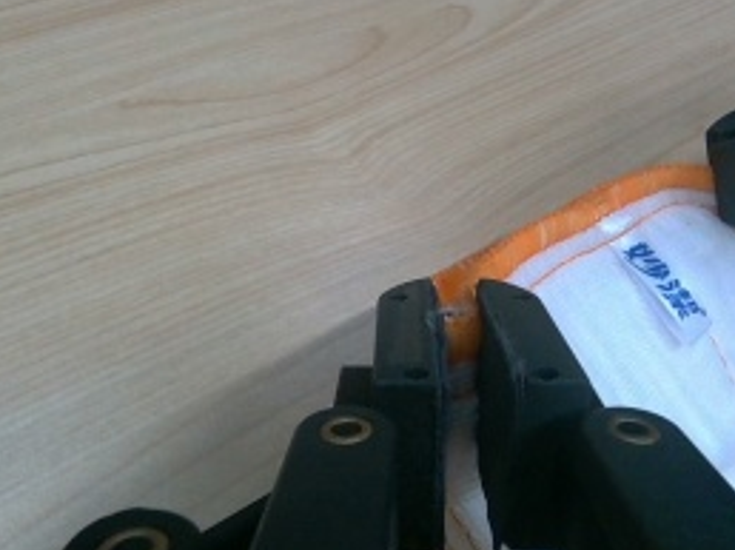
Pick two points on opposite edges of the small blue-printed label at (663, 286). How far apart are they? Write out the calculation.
True size ~ 2.3 cm
Edges: (632, 244), (700, 335)
Size in pixels = sqrt((700 - 632)**2 + (335 - 244)**2) = 114 px
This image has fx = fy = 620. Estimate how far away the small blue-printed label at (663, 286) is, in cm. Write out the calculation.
Depth = focal length * true size / size in pixels = 620 * 2.3 / 114 = 12.5 cm
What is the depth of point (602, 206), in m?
0.13
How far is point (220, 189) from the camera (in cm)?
17.8
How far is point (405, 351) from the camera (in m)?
0.08
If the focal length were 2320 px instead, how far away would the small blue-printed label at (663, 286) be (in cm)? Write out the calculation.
Depth = focal length * true size / size in pixels = 2320 * 2.3 / 114 = 46.8 cm
